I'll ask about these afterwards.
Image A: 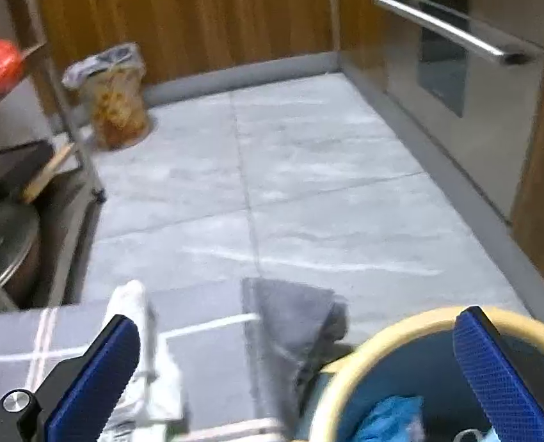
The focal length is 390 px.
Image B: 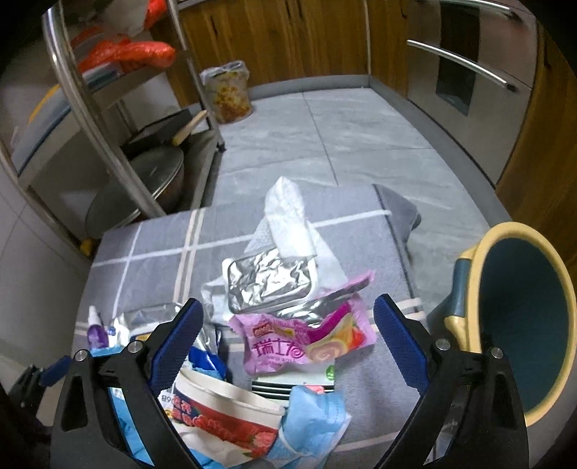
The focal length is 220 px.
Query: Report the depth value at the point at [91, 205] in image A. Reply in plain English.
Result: Somewhere near 104.3 cm.
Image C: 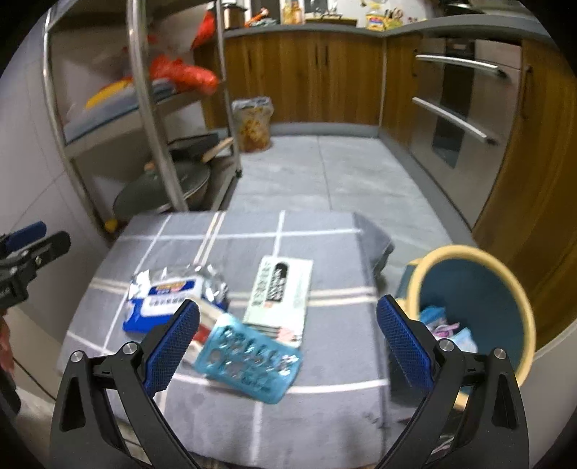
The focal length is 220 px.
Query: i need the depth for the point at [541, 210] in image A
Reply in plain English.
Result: Close to 50.0 cm.
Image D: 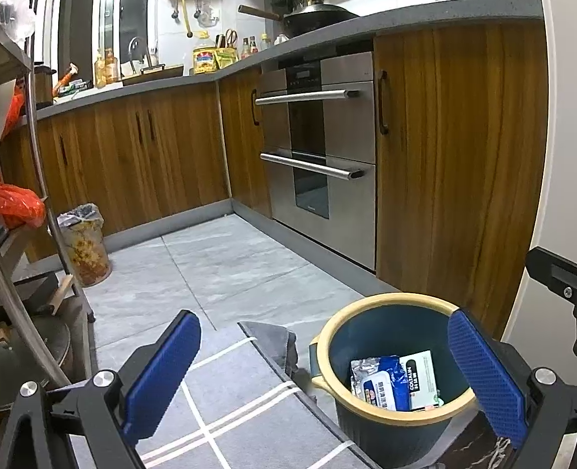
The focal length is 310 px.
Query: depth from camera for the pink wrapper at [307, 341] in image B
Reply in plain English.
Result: Around 13.6 cm.
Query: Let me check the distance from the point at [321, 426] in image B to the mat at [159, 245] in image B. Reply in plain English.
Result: Around 31.0 cm, point to point.
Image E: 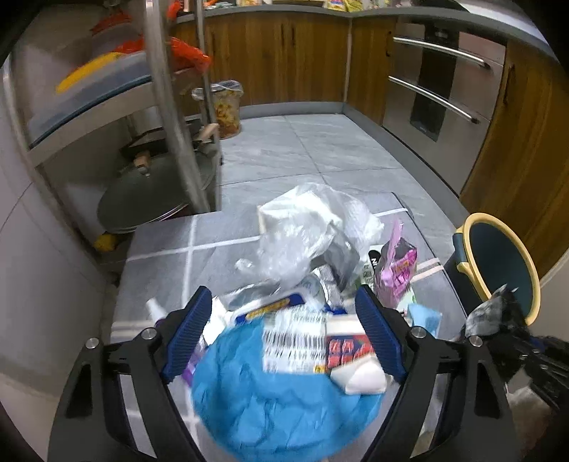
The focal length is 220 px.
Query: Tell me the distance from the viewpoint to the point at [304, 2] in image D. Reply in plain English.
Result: Somewhere near 143.3 cm.
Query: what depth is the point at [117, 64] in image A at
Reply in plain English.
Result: 109.9 cm, roughly.
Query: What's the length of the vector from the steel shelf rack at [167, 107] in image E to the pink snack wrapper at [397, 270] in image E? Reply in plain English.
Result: About 37.0 cm apart.
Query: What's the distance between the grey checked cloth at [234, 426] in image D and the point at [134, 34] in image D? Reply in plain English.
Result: About 236.4 cm apart.
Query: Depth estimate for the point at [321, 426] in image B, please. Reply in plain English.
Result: It's 11.3 cm away.
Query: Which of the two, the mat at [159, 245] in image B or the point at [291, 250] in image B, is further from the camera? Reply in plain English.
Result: I'd go with the mat at [159, 245] in image B.
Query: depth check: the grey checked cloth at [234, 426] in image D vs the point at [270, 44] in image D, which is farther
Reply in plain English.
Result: It would be the point at [270, 44] in image D.
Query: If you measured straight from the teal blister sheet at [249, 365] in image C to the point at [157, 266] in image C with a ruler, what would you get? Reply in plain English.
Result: I'd say 25.0 cm.
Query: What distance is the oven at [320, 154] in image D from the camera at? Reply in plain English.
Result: Its depth is about 92.0 cm.
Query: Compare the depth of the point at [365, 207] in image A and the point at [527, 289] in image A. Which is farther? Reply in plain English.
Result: That's the point at [365, 207] in image A.
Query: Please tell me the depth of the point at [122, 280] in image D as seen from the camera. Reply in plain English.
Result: Maybe 120.2 cm.
